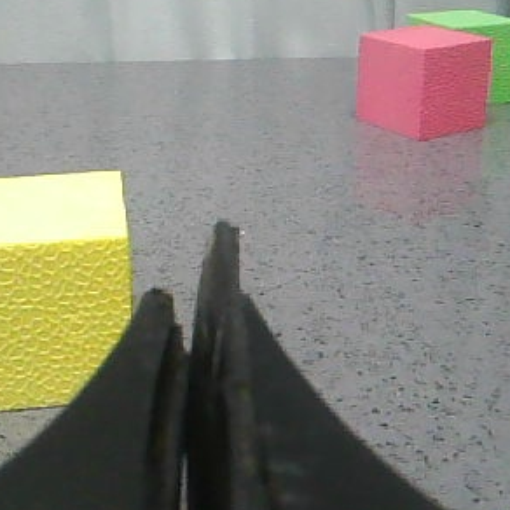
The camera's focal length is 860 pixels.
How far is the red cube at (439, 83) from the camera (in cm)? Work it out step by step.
True span ≈ 8.2 cm
Endpoints: (359, 79), (488, 86)
Apparent span = √((488 - 359)² + (86 - 79)²) = 129 px
Distance from the camera = focal length · true span / apparent span = 860 · 8.2 / 129 = 54.7 cm
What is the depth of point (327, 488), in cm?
6.7
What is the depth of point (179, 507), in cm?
8.7
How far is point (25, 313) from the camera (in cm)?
27.3
